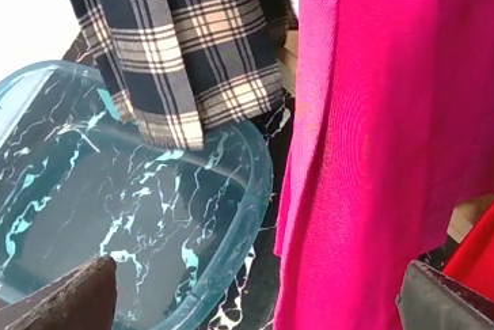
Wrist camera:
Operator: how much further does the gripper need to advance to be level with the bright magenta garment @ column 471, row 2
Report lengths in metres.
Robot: Roughly 0.125 metres
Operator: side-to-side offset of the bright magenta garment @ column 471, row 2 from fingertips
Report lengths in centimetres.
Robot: Right 9.1 centimetres
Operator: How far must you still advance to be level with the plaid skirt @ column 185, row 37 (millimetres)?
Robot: Roughly 261 millimetres
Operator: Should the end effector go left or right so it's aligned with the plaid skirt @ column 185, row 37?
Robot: Left
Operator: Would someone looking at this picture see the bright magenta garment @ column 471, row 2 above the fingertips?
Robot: Yes
